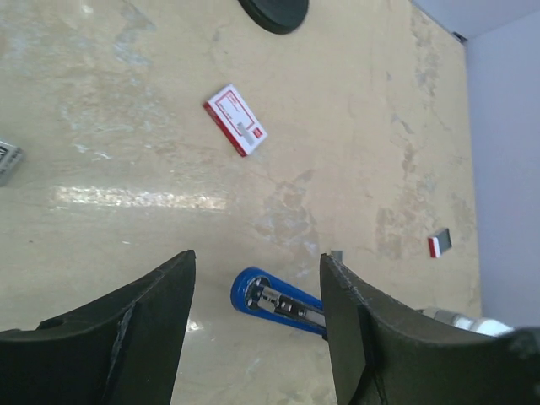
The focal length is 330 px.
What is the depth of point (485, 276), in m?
0.751
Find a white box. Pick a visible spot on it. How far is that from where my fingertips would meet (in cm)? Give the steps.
Where the fingertips would meet: at (257, 259), depth ≈ 14.8 cm
White box: at (228, 109), depth ≈ 33.9 cm
Ahead = object depth - fingertip depth = 33.9 - 14.8 = 19.1 cm
Right of the fingertips ≈ -4.1 cm
Down from the fingertips ≈ -12.3 cm
Total distance = √(ahead² + right² + down²) = √(19.1² + (-4.1)² + (-12.3)²) = 23.1 cm
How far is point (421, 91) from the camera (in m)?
0.628
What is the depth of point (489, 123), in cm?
76.5
